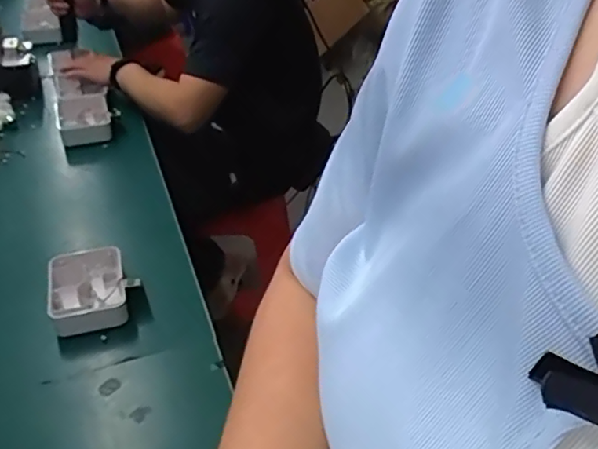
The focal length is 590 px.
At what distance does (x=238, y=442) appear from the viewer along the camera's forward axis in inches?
13.34

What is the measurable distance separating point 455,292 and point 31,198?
37.58 inches

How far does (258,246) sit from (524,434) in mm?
1330

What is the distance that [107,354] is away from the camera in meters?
0.76

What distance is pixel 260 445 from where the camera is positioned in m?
0.33

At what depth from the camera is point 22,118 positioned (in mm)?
1162

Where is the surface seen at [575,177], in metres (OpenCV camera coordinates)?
(0.092, -0.016, 0.195)

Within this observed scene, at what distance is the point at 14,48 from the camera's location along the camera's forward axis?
3.972 ft

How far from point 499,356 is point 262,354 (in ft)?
0.67

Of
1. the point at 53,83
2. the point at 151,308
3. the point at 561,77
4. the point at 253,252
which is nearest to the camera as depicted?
the point at 561,77

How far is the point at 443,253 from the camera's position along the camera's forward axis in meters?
0.23

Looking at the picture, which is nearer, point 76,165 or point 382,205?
point 382,205

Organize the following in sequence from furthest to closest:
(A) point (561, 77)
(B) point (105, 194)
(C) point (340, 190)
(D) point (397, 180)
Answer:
(B) point (105, 194) → (C) point (340, 190) → (D) point (397, 180) → (A) point (561, 77)

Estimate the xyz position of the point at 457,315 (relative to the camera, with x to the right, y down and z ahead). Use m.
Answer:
(0.059, 0.034, 0.219)

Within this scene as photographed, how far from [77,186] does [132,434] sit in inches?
21.39

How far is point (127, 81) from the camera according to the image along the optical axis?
3.879ft

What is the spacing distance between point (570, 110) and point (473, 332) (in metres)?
0.08

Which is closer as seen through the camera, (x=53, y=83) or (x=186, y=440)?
(x=186, y=440)

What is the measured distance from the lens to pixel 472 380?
0.21 m

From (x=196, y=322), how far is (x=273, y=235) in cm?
73.7

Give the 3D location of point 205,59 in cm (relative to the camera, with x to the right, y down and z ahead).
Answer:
(-17.2, -30.4, 107.6)

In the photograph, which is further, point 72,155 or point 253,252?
point 253,252

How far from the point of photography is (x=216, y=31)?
107.7 cm
